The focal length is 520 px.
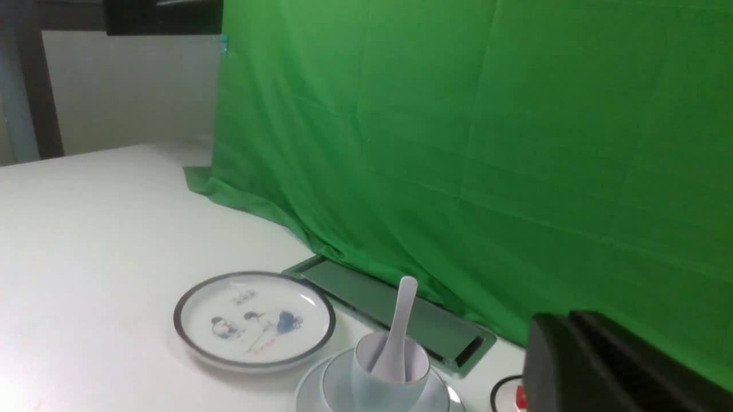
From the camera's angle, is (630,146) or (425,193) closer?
(630,146)

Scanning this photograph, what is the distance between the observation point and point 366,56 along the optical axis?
75.7cm

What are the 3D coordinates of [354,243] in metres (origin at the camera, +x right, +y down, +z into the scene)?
(-0.037, 0.045, 0.839)

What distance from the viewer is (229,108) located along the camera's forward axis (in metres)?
0.941

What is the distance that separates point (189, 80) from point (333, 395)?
1766 millimetres

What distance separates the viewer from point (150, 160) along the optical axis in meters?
1.078

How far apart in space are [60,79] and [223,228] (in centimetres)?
106.0

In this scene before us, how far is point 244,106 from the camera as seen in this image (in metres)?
0.920

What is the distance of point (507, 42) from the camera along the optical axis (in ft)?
2.066

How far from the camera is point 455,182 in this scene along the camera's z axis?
712 mm

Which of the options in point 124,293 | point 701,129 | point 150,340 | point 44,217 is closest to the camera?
point 701,129

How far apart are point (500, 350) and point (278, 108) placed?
0.523m

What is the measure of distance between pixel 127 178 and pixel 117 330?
47.0 cm

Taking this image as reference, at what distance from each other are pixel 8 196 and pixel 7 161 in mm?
828

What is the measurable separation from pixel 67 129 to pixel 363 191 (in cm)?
124.6

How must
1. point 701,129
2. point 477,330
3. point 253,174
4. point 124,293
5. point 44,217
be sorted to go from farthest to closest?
1. point 253,174
2. point 44,217
3. point 477,330
4. point 124,293
5. point 701,129

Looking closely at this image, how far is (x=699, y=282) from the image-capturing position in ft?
1.883

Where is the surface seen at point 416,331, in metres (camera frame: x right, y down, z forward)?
(0.052, 0.155, 0.693)

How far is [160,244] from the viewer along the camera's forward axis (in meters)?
0.780

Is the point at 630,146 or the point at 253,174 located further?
the point at 253,174

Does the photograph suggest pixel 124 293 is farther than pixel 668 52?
Yes

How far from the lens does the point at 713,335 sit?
0.578 m

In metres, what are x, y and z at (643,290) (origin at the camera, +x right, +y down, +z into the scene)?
(0.310, 0.088, 0.609)
